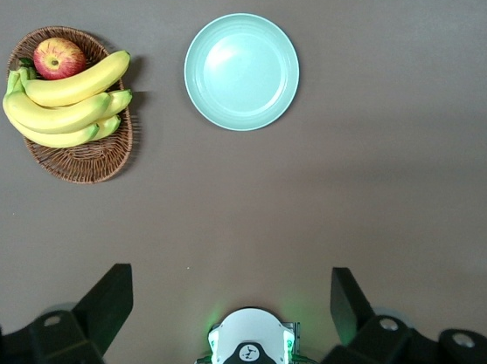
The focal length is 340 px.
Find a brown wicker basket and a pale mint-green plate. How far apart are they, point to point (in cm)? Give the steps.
Brown wicker basket: at (77, 168), depth ≈ 64.4 cm
Pale mint-green plate: at (243, 72), depth ≈ 60.5 cm
Difference in the image plane ≈ 36.3 cm
Depth difference = 64.4 - 60.5 = 3.9 cm
Total distance = √(difference in the image plane² + depth difference²) = √(36.3² + 3.9²) = 36.5 cm
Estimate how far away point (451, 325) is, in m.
0.74
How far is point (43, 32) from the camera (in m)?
0.57
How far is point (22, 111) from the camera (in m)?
0.53
